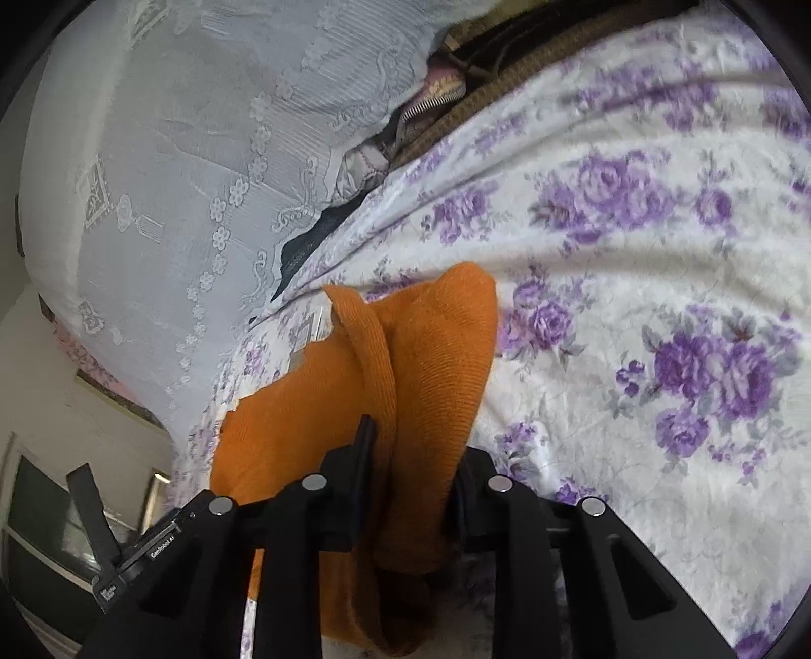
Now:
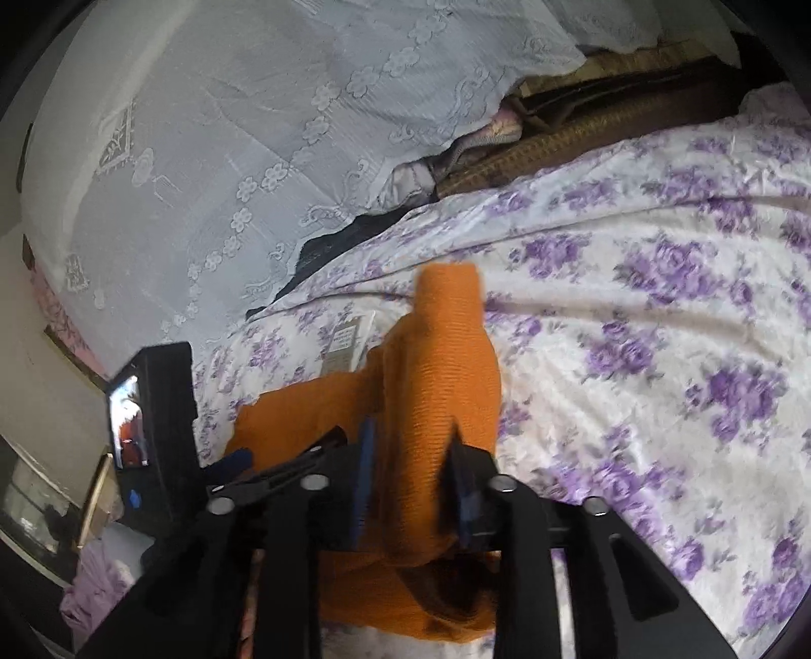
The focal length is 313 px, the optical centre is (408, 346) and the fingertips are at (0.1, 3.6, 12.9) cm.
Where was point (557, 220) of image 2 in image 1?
[463, 171]
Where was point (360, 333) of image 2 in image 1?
[312, 331]
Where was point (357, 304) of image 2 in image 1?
[313, 302]
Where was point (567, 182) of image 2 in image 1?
[485, 125]
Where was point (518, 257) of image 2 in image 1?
[429, 224]
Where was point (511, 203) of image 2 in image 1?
[429, 165]
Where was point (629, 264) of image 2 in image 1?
[545, 201]
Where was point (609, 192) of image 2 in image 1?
[520, 121]
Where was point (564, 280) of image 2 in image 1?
[473, 239]
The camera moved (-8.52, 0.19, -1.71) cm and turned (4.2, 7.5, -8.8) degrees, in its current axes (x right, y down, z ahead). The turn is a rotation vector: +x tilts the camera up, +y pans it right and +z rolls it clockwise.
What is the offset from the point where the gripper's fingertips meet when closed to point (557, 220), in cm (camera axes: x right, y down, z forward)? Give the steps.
Same point in image 1: (463, 171)
Lens distortion: too large to triangulate
Estimated depth: about 20.4 cm
Right of the camera: about 11.3 cm
Down from the camera: about -9.6 cm
Offset = (right, down, depth) - fingertips = (11.3, -9.6, 20.4) - (0.1, 3.6, 12.9) = (11.2, -13.2, 7.5) cm
Between the fingers? no
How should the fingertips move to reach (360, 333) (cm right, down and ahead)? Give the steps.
Same point in image 1: (312, 331)
Lens distortion: small
Corrected for the turn = (312, 331) rotated by (-4.2, -7.5, 8.8) degrees = (267, 335)
Parallax in x = 267 - 360 = -93 px
Pixels from centre = 267 - 408 = -141 px
Depth = (focal length * move right - pixels from centre * move ahead) / parallax = (313 * (-8.52) - (-141) * (-1.71)) / (-93) = (-2666.76 - 241.11) / (-93) = -2907.87 / (-93) = 31.3 cm
Right of the camera = (x - centre x) * depth / focal length = (360 - 408) * 31.3 / 313 = -4.8 cm
Down from the camera = (y - centre y) * depth / focal length = (333 - 346) * 31.3 / 313 = -1.3 cm
Offset = (right, down, depth) - fingertips = (-4.8, -1.3, 31.3) - (0.1, 3.6, 12.9) = (-4.9, -4.9, 18.4) cm
Between the fingers? no
